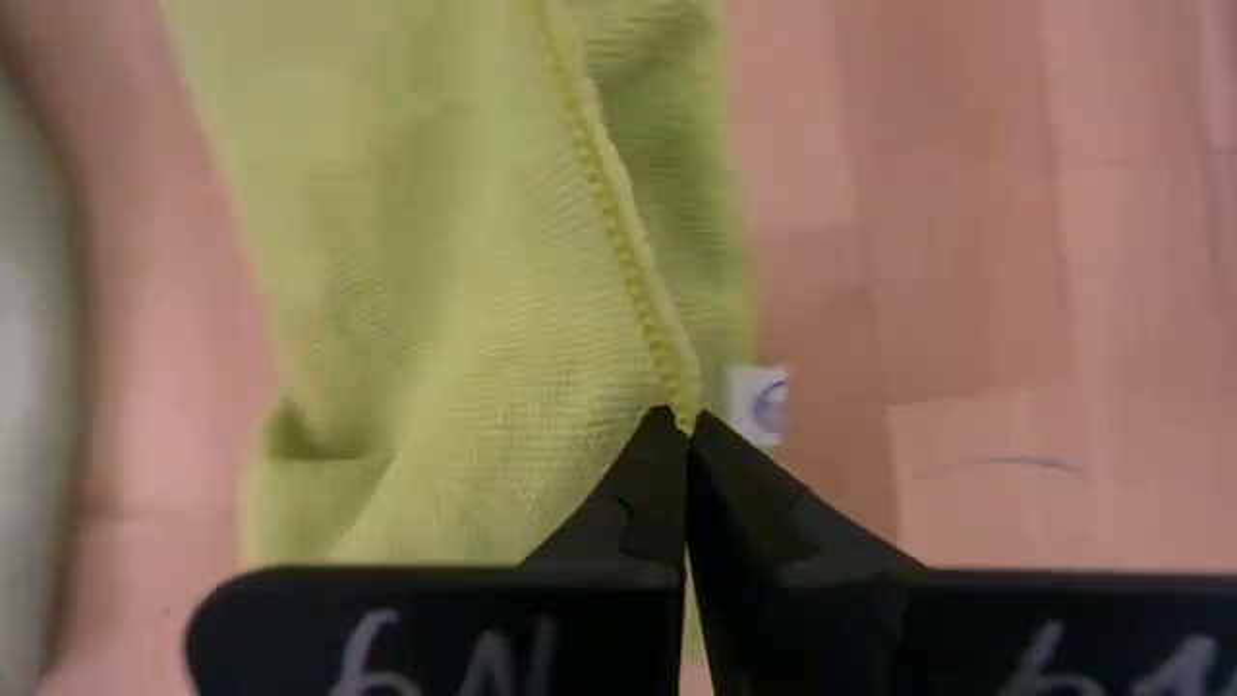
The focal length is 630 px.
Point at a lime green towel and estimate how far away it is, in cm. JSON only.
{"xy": [428, 144], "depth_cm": 15.6}
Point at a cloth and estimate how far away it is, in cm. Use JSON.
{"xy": [35, 263], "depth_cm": 17.4}
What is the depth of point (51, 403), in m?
0.18
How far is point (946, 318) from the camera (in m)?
0.16
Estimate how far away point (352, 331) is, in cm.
16.3
